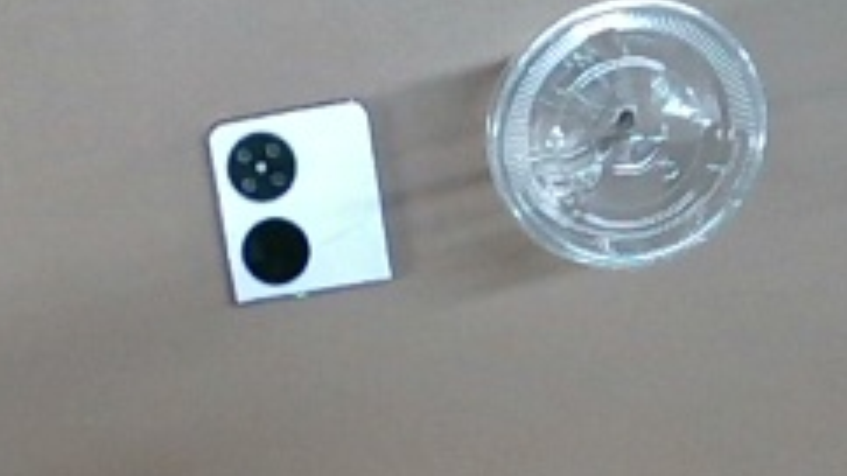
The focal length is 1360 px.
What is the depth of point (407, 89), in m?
0.622
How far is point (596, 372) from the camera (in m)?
0.654
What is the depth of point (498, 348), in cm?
65.3
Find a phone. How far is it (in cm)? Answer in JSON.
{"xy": [292, 208], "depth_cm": 63.7}
